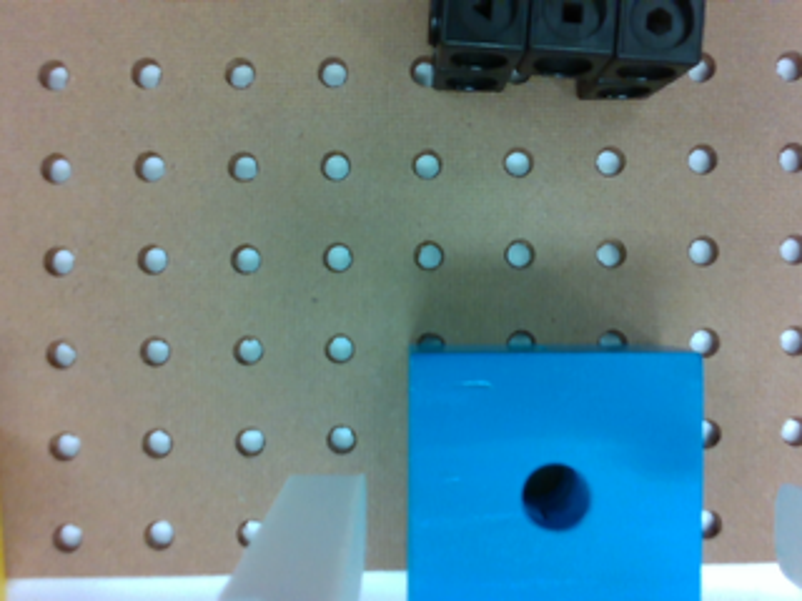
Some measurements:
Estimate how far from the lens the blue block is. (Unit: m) Roughly 0.207 metres from the viewpoint.
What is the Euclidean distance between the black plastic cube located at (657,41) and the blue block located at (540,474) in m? Just about 0.112 metres.
